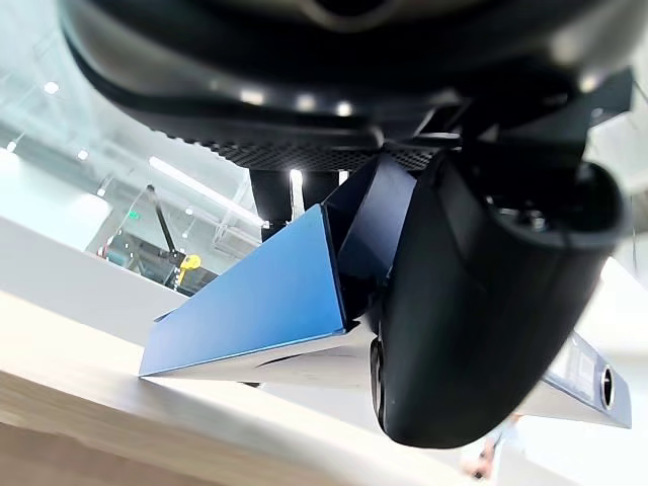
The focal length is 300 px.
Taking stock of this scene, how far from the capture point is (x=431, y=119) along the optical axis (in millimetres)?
53

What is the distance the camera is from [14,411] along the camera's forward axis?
4.73 inches

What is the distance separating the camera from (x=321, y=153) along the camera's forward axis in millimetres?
90

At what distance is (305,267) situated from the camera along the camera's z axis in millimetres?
81

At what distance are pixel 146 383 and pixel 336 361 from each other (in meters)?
0.172

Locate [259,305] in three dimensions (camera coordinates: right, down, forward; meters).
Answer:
(-0.026, 0.016, 0.101)

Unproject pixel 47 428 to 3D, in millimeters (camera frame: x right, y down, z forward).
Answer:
(-123, 72, 125)

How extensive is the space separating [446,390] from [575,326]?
2.6cm

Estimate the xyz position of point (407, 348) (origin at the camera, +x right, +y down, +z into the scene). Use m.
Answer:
(0.014, 0.019, 0.062)

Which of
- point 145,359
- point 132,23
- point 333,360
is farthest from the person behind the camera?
point 145,359

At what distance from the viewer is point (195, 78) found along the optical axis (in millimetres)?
47

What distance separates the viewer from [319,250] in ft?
0.251

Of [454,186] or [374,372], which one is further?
[374,372]

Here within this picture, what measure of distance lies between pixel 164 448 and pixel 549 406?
0.719 ft

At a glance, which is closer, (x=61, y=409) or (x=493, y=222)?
(x=493, y=222)

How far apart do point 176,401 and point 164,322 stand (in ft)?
0.203

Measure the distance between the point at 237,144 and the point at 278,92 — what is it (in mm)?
20

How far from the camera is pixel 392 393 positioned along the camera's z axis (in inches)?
2.72

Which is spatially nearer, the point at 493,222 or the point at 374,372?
the point at 493,222

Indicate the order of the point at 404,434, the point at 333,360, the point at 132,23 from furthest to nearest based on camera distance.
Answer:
1. the point at 333,360
2. the point at 404,434
3. the point at 132,23

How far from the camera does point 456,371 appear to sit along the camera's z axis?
0.190 feet

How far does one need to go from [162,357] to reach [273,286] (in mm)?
159

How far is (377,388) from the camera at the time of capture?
3.18 inches
